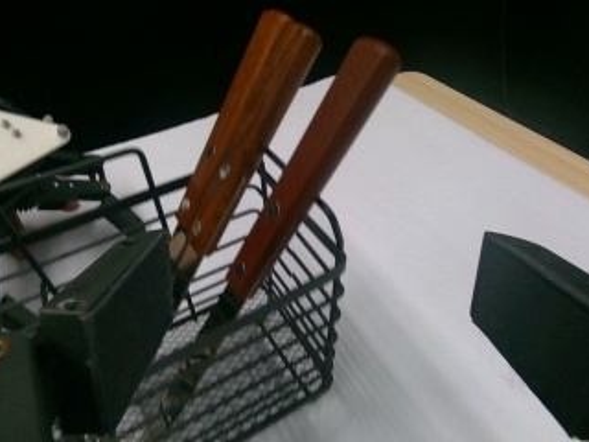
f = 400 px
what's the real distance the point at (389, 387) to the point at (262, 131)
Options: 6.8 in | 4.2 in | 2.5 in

6.8 in

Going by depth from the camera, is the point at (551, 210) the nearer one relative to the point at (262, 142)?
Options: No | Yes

No

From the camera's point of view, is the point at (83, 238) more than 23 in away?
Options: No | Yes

No

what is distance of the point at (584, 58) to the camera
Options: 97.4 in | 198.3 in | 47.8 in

47.8 in

